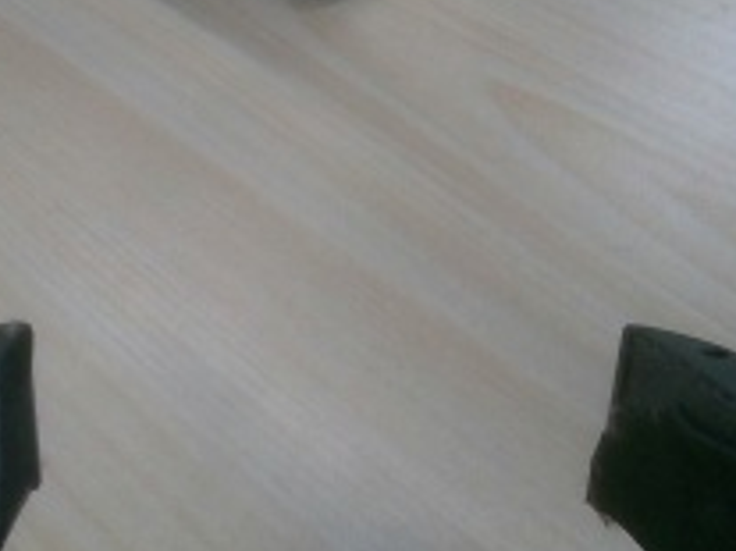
How far is the spot at (x=371, y=321) from me, looking through this camera?
16.3 centimetres.
How far is the spot at (x=225, y=147) from me, looking through this camera?
18.7 centimetres.
How far is the spot at (x=517, y=111) from me, looking through this camera?
20.0 centimetres.
How far is the spot at (x=211, y=83) from me, looking through this camera?
20.0 centimetres.
How far is the spot at (x=606, y=535) from me, looking through this camera?
14.2 centimetres.
How far is the spot at (x=264, y=193) from me, looking through this camera?
18.0 centimetres.
